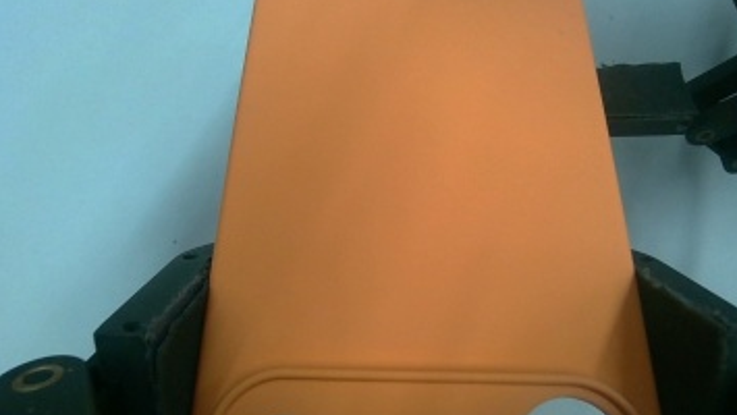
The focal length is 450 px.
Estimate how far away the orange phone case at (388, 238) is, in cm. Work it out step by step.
True size ≈ 6.9 cm
Edge pixels: (219, 238), (625, 238)
Size in the image = 625 - 219 = 406 px
Depth = focal length · true size / size in the image = 450 · 6.9 / 406 = 7.6 cm
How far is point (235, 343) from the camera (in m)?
0.069
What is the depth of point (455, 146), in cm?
8.2
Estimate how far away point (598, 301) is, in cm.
7.3
